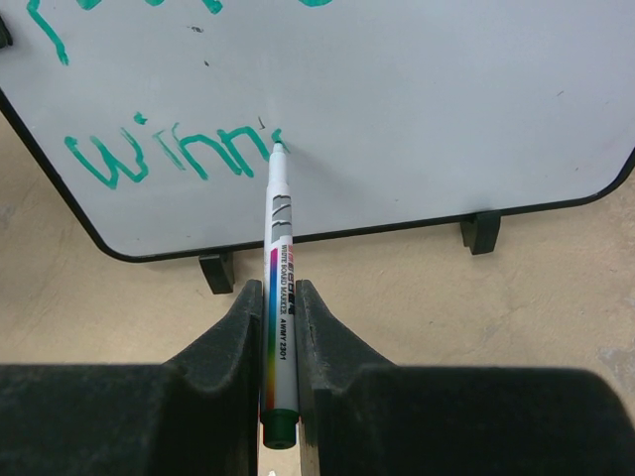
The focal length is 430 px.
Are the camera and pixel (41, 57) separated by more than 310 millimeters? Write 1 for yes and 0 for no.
0
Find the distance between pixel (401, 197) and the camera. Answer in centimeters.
About 23.3 centimeters
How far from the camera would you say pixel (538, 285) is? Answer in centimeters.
About 27.9 centimeters
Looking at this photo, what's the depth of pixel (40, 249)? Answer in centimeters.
About 28.1 centimeters
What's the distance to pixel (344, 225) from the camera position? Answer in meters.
About 0.242 meters
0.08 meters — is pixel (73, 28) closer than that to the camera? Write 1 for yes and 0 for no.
0
